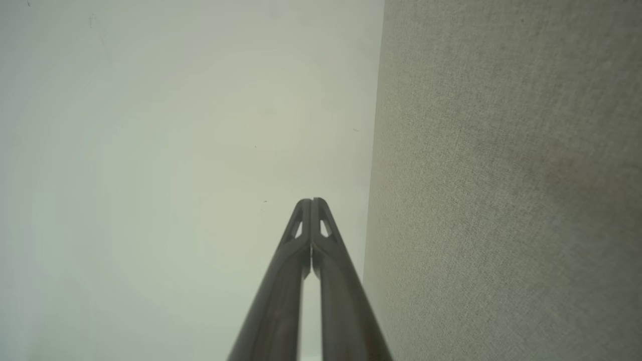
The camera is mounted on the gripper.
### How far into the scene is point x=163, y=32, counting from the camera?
Point x=163, y=32 sits 12.5 inches from the camera.

